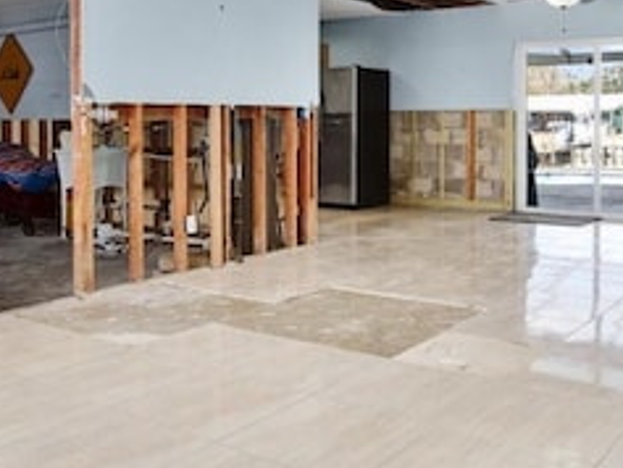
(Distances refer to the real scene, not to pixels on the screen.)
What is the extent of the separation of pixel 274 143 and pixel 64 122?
11.8 ft

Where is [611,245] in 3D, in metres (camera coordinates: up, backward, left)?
(-0.08, -7.38, -2.83)

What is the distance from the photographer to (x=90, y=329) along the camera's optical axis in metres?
4.60

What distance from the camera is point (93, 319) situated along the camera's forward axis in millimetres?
4819

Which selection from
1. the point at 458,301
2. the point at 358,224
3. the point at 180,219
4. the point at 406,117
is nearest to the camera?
the point at 458,301

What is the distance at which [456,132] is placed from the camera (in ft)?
34.1

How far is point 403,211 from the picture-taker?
10.3m

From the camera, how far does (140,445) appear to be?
3019 millimetres

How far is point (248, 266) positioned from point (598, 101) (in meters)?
5.42

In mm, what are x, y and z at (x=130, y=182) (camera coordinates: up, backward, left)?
(404, -5823, 1358)

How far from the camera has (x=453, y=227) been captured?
8.69 m

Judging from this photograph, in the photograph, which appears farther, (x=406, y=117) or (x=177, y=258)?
(x=406, y=117)

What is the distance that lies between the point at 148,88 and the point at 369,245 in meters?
2.74

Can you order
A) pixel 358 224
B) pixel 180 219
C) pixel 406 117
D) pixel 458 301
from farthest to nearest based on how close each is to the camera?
pixel 406 117 → pixel 358 224 → pixel 180 219 → pixel 458 301

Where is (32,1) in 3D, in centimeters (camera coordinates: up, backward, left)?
(269, -867, 321)

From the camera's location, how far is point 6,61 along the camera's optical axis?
32.3 ft

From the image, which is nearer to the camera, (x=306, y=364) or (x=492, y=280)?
(x=306, y=364)

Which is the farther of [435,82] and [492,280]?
[435,82]

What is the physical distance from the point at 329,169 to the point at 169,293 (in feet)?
17.4

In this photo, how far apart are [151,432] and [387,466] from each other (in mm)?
939

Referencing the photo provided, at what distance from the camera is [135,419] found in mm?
3271

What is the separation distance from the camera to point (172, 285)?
5.72m

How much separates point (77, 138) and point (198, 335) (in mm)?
1756
